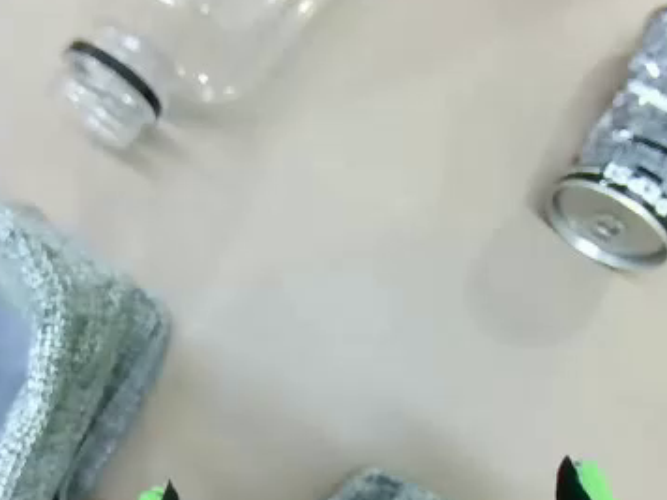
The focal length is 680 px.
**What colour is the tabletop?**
Beige

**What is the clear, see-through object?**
A plastic bottle

**does the point at [598, 414] sit further than 40 cm away from the lens
(yes/no)**
no

**Give the depth of the black can near [643, 141] relative to the camera. I need it in centimeters. Round it. Just the number.**
23

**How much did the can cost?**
The photo doesn't show what the can cost.

**what is distance of the tabletop near [362, 283] to the camera
I need it in centimeters. Round it. Just the number.**
25

**Judge whether the point at [525, 165] lies more than 50 cm away from the camera. (yes/no)**
no

